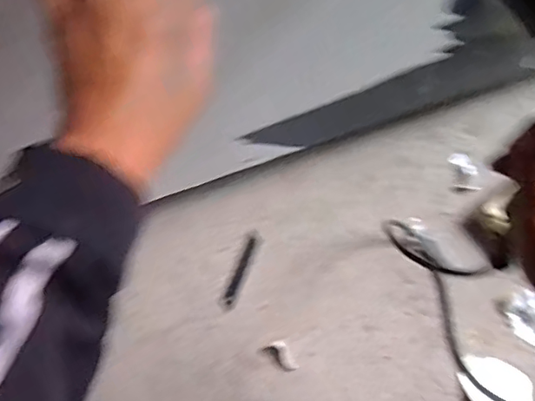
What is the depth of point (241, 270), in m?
0.688
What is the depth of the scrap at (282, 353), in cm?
65.0
